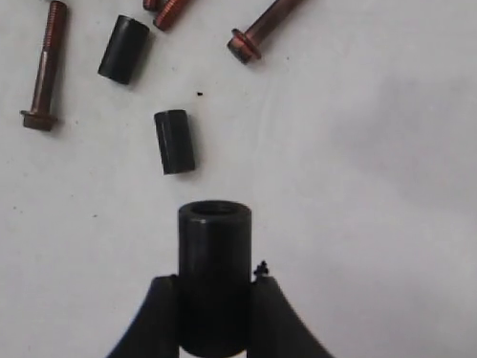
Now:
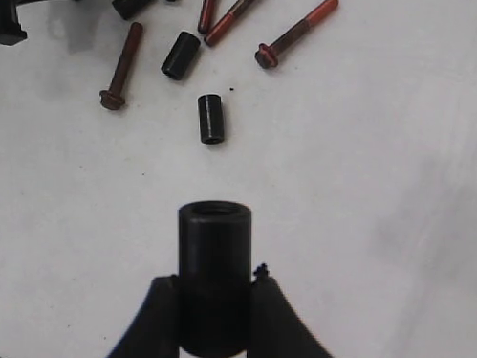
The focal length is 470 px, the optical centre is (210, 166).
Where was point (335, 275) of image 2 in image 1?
[350, 341]
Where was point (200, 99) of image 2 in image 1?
[157, 116]
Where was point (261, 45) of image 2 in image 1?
[234, 31]
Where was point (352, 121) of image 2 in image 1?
[367, 133]
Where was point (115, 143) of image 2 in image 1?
[53, 175]
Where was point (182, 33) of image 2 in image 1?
[120, 19]
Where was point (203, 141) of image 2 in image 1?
[166, 175]
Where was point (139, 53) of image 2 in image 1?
[68, 44]
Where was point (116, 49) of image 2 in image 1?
[36, 40]
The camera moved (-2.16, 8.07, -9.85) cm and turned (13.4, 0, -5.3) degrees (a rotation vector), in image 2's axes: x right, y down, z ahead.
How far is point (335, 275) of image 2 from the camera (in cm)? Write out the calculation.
In image 1: (350, 341)
Lens distortion: small
Corrected for the turn = (350, 341) rotated by (-13.4, 0, 5.3) degrees = (344, 495)
Shift in y = 495 - 275 = 220 px
Pixels from centre = 495 - 166 = 329 px
Depth = (focal length × move down - pixels from centre × move ahead) / shift = (470 × 8.07 - 329 × (-9.85)) / 220 = (3792.9 - (-3240.65)) / 220 = 7033.55 / 220 = 32.0 cm
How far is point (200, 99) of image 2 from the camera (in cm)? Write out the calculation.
In image 1: (157, 116)
Lens distortion: small
Corrected for the turn = (157, 116) rotated by (-13.4, 0, 5.3) degrees = (157, 222)
Shift in y = 222 - 99 = 123 px
Pixels from centre = 222 - 166 = 56 px
Depth = (focal length × move down - pixels from centre × move ahead) / shift = (470 × 8.07 - 56 × (-9.85)) / 123 = (3792.9 - (-551.6)) / 123 = 4344.5 / 123 = 35.3 cm
